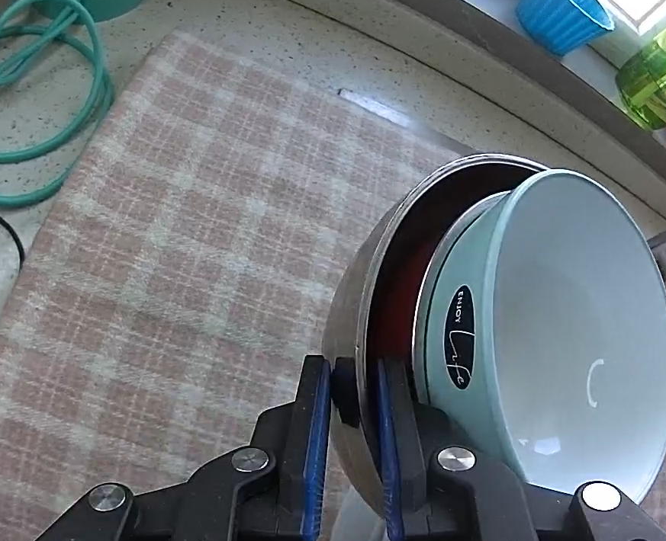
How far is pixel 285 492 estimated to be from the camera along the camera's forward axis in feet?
0.246

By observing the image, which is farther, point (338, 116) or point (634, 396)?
point (338, 116)

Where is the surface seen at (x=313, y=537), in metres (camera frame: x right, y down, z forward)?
(-0.004, 0.044, 0.069)

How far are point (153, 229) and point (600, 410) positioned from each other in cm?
23.8

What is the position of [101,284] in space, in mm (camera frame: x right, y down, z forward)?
(-125, 9, 231)

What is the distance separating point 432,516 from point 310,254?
0.742 ft

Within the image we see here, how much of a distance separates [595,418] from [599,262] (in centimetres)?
5.8

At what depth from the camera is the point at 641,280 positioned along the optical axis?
0.150 meters

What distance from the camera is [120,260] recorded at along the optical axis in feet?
0.784

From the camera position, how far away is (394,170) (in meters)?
0.344

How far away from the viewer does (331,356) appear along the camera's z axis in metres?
0.124

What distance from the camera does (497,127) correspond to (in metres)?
0.476

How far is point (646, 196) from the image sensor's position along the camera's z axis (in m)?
0.560

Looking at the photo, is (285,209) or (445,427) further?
(285,209)

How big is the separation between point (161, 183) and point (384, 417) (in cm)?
22.0

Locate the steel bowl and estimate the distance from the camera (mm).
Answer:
(358,290), 120 mm

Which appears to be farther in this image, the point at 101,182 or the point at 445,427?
the point at 101,182

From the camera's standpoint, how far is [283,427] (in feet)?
0.307
